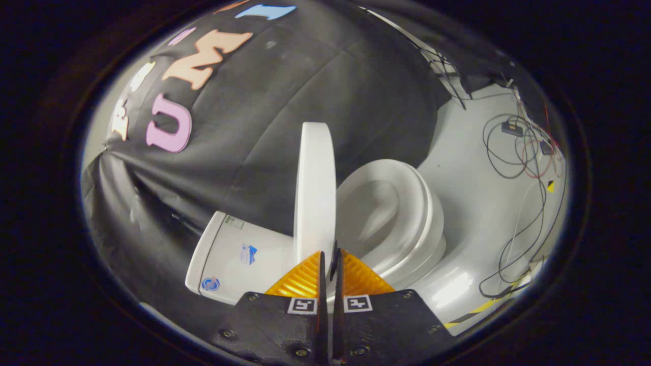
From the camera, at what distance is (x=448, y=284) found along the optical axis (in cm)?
38.7

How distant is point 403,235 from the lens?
10.94 inches

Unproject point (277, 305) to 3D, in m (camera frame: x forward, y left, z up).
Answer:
(0.060, 0.026, -0.066)

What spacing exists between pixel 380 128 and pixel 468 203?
533 millimetres

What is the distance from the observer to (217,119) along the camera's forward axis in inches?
21.43

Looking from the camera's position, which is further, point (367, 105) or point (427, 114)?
point (427, 114)

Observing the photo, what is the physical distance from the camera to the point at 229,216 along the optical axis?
1.685ft

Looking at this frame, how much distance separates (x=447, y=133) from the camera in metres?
0.71

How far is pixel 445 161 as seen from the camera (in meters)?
0.68

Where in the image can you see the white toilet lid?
(315,183)

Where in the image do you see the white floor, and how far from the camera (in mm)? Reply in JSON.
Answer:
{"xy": [473, 173], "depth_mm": 519}

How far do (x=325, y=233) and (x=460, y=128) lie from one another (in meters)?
0.97

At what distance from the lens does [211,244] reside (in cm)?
37.3

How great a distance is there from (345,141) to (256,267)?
642mm

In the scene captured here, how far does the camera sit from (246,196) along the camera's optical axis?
2.552ft

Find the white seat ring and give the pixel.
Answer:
(414, 213)

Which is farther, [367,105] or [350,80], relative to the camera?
[367,105]

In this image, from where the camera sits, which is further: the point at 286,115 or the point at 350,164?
the point at 350,164

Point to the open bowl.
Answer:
(374, 219)

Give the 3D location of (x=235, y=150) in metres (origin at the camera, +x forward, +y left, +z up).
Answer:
(0.639, 0.422, 0.202)

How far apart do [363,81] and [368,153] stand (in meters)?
0.38

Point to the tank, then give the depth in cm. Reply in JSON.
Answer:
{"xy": [231, 254], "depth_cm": 39.4}
